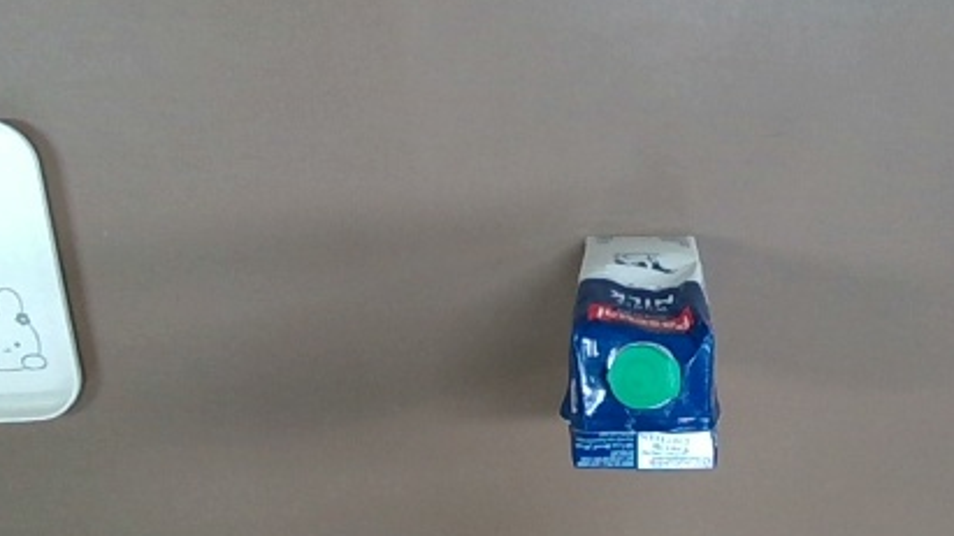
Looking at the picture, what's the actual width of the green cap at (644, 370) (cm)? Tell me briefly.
The physical width of the green cap at (644, 370) comes out to 3 centimeters.
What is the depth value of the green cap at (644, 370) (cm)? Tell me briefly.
In camera coordinates, the green cap at (644, 370) has a depth of 43 centimeters.
